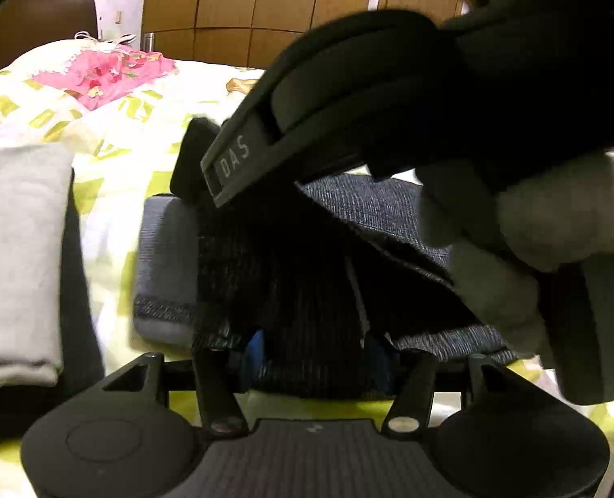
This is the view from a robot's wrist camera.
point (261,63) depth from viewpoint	193.9cm
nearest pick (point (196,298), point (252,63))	point (196,298)
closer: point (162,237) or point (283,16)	point (162,237)
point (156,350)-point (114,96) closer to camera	point (156,350)
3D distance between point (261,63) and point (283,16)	41.5cm
